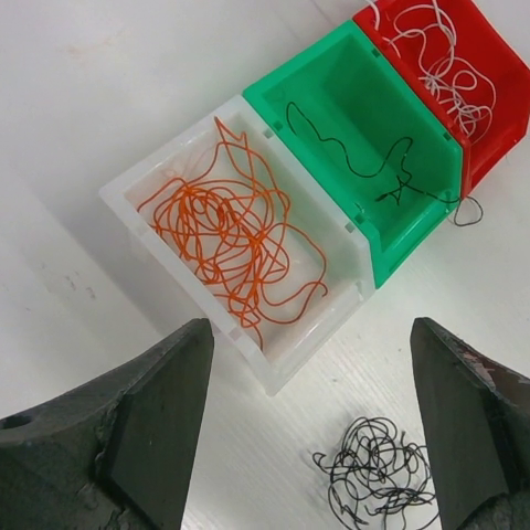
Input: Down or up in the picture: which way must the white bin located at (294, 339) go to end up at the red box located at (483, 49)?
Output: up
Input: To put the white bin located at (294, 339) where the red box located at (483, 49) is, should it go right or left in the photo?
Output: right
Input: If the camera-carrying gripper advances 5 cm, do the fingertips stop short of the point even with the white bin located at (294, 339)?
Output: yep
